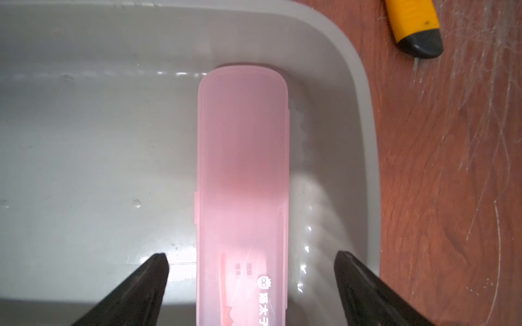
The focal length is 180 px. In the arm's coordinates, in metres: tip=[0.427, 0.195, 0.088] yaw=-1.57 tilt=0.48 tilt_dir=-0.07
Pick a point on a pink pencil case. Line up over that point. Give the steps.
Pink pencil case: at (243, 119)
Going straight down, the gripper lands at: (253, 240)
Offset right in the picture: about -0.008 m
Offset up in the picture: about 0.079 m
Picture right, in the arm's axes = (cos(yaw), sin(yaw)) = (cos(-1.57), sin(-1.57)) = (0.001, -1.000)
Picture up, in the arm's axes = (-sin(yaw), cos(yaw)) = (1.000, 0.001)
Move = offset right * picture right + offset up * picture up = -0.008 * (0.001, -1.000) + 0.079 * (1.000, 0.001) = (0.079, 0.008) m
New position = tip + move = (0.427, 0.195) + (0.079, 0.008) = (0.506, 0.203) m
Length of the move = sqrt(0.079^2 + 0.008^2) = 0.079 m
Lined up already (within 0.02 m)? 0.079 >= 0.02, so no
